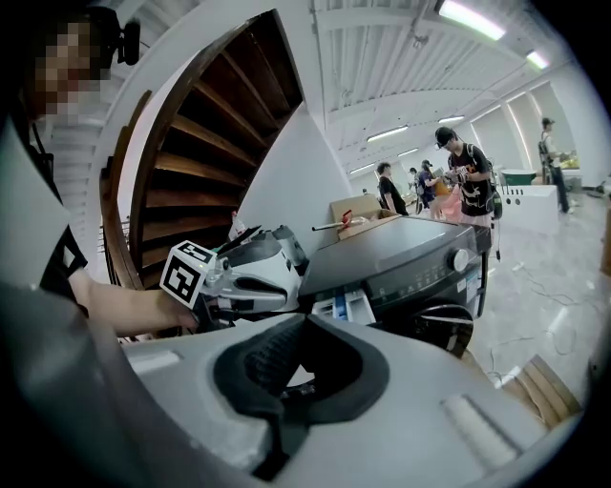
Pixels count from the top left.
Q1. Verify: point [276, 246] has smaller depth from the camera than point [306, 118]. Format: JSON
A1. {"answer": true}

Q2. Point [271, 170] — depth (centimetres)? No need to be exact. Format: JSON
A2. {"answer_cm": 170}

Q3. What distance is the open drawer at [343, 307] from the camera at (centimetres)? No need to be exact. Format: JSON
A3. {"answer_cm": 38}

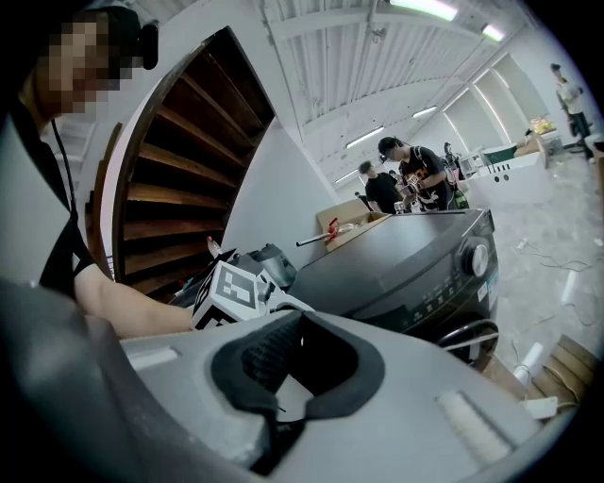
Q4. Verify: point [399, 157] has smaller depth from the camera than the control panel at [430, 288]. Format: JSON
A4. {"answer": false}

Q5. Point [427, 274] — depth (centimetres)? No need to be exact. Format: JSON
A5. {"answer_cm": 20}

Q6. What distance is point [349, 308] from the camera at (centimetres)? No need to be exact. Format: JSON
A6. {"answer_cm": 24}

